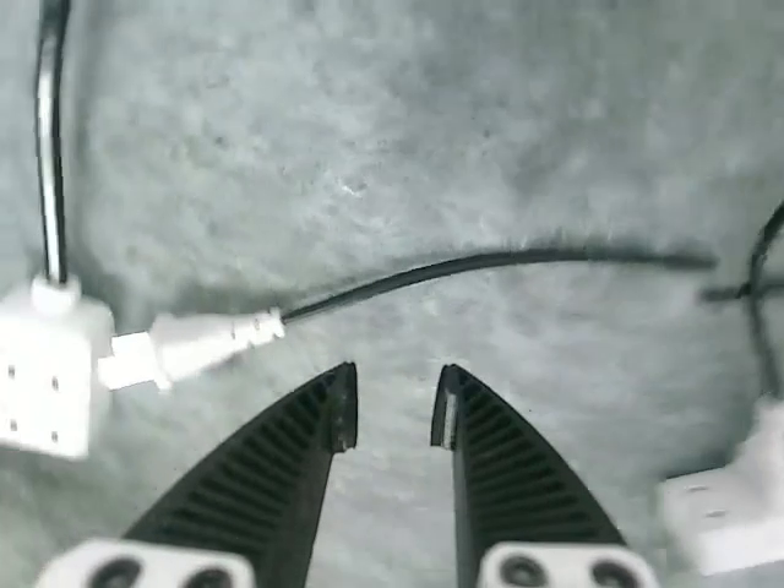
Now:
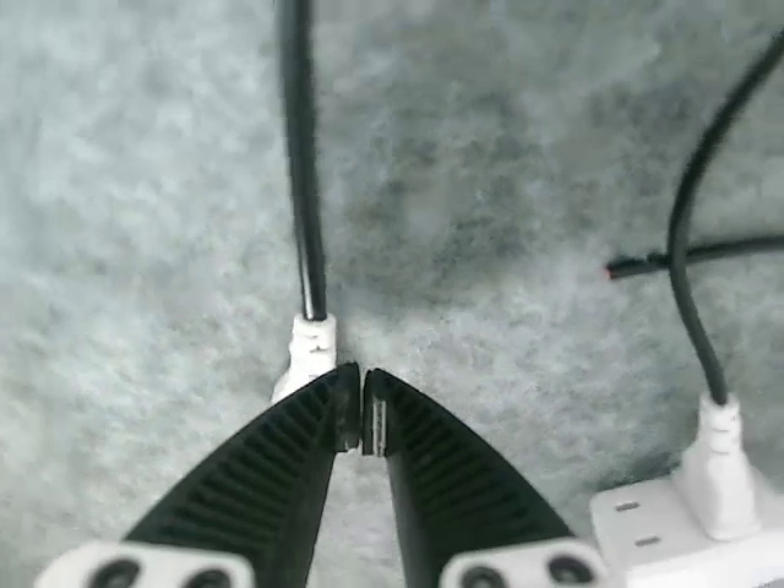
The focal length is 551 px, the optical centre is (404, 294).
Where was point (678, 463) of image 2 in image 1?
[742, 452]
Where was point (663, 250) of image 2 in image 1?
[744, 281]
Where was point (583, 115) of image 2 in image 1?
[697, 183]
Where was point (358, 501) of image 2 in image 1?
hidden
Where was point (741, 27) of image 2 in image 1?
out of view
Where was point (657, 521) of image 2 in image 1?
[725, 499]
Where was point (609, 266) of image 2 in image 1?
[703, 293]
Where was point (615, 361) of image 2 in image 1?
[699, 368]
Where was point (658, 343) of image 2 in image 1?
[733, 354]
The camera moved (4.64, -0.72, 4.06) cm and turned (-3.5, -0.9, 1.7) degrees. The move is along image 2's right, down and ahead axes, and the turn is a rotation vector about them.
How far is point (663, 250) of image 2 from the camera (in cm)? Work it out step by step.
Same point in image 1: (744, 281)
Lens distortion: small
Corrected for the turn = (744, 281) rotated by (3.5, 0.9, -1.7) degrees = (756, 237)
Parallax in x = 756 - 663 = 93 px
Pixels from centre = 756 - 404 = 352 px
Depth = (focal length * move right - pixels from centre * move ahead) / parallax = (551 * 4.64 - 352 * 4.06) / 93 = (2556.64 - 1429.12) / 93 = 1127.52 / 93 = 12.1 cm
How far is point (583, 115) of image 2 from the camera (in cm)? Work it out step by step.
Same point in image 1: (697, 183)
Lens distortion: small
Corrected for the turn = (697, 183) rotated by (3.5, 0.9, -1.7) degrees = (709, 137)
Parallax in x = 709 - 583 = 126 px
Pixels from centre = 709 - 404 = 305 px
Depth = (focal length * move right - pixels from centre * move ahead) / parallax = (551 * 4.64 - 305 * 4.06) / 126 = (2556.64 - 1238.3) / 126 = 1318.34 / 126 = 10.5 cm
